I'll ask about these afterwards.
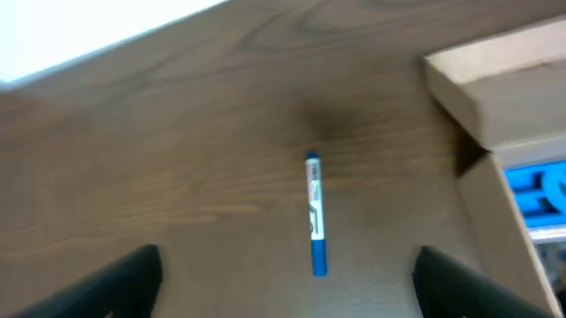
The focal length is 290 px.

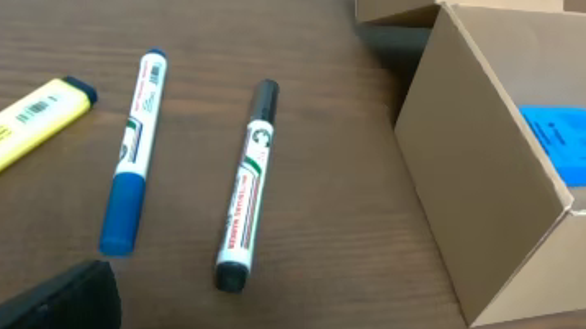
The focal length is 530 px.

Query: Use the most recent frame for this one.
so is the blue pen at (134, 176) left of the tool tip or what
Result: Yes.
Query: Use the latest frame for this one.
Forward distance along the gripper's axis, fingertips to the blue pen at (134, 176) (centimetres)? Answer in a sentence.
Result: Along the gripper's pointing direction, the blue pen at (134, 176) lies ahead of the fingertips by 14.8 cm.
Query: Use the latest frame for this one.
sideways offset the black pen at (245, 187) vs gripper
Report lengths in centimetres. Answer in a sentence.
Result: The off-center distance of the black pen at (245, 187) from the gripper centerline is 5.7 cm left.
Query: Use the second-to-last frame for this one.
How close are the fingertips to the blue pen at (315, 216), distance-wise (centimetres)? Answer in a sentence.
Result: The distance separating the blue pen at (315, 216) from the fingertips is 23.0 cm.
